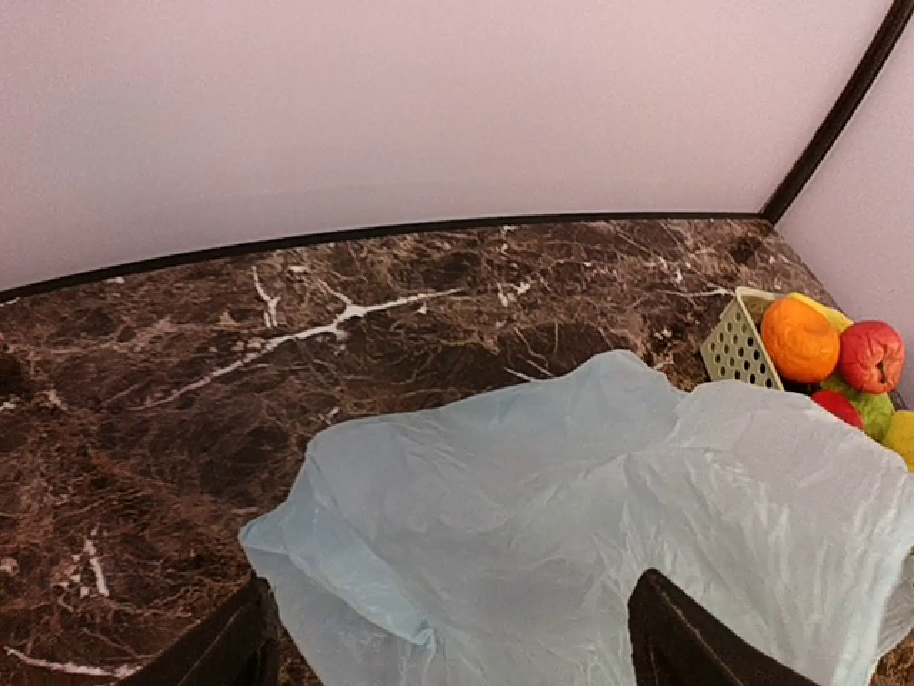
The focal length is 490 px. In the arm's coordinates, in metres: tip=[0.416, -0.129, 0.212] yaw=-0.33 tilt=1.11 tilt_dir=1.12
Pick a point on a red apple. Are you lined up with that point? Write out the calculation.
Red apple: pixel (871, 360)
Where the gripper would land if it went straight down: (375, 648)
Offset right in the picture ~ 0.375 m
Offset up in the picture ~ 0.161 m
Picture right, in the arm's axes = (cos(yaw), sin(yaw)) = (cos(-0.33), sin(-0.33)) = (0.946, -0.324)
Picture up, in the arm's axes = (-sin(yaw), cos(yaw)) = (0.324, 0.946)
Move = offset right * picture right + offset up * picture up = 0.375 * (0.946, -0.324) + 0.161 * (0.324, 0.946) = (0.407, 0.031) m
Goal = tip + move = (0.416, -0.129) + (0.407, 0.031) = (0.823, -0.098) m
Distance to move = sqrt(0.407**2 + 0.031**2) = 0.408 m
Lined up (within 0.02 m)? 0.408 >= 0.02, so no
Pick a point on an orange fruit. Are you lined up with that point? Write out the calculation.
Orange fruit: pixel (801, 339)
Where the gripper would land if it went straight down: (375, 648)
Offset right in the picture ~ 0.317 m
Offset up in the picture ~ 0.193 m
Picture right, in the arm's axes = (cos(yaw), sin(yaw)) = (cos(-0.33), sin(-0.33)) = (0.946, -0.324)
Picture up, in the arm's axes = (-sin(yaw), cos(yaw)) = (0.324, 0.946)
Move = offset right * picture right + offset up * picture up = 0.317 * (0.946, -0.324) + 0.193 * (0.324, 0.946) = (0.362, 0.080) m
Goal = tip + move = (0.416, -0.129) + (0.362, 0.080) = (0.778, -0.049) m
Distance to move = sqrt(0.362**2 + 0.080**2) = 0.371 m
Lined up (within 0.02 m)? 0.371 >= 0.02, so no
